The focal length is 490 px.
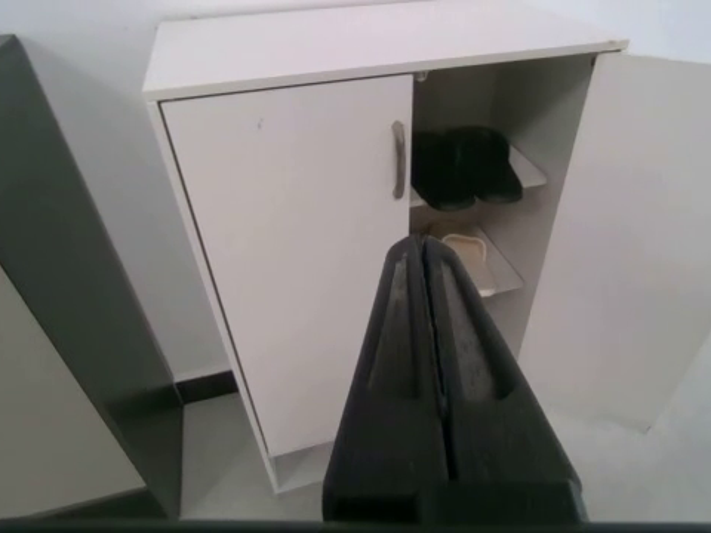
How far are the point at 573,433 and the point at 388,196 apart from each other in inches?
27.16

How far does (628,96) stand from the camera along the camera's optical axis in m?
0.55

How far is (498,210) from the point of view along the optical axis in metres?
0.80

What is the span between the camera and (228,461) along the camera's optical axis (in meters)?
0.94

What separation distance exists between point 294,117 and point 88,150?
1.286 ft

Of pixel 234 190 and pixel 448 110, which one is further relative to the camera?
pixel 448 110

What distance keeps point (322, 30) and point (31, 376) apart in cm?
52.7

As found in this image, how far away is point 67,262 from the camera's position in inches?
24.79

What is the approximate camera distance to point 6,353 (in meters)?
0.55

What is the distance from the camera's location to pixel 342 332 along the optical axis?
2.142 ft

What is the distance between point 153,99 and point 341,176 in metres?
0.19

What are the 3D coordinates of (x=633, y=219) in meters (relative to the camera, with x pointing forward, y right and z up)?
(0.631, 0.377, 0.063)

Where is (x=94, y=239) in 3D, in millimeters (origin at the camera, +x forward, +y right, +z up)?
(728, -383, 40)

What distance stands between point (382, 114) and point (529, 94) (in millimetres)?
297

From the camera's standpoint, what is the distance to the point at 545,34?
52.0 cm

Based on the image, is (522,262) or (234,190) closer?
(234,190)

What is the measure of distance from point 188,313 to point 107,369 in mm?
232

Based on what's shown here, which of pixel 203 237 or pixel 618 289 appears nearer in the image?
pixel 203 237

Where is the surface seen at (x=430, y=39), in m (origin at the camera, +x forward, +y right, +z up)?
(0.513, 0.081, 0.243)

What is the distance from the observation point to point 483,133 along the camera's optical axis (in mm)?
713

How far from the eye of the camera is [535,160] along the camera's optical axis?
671 mm
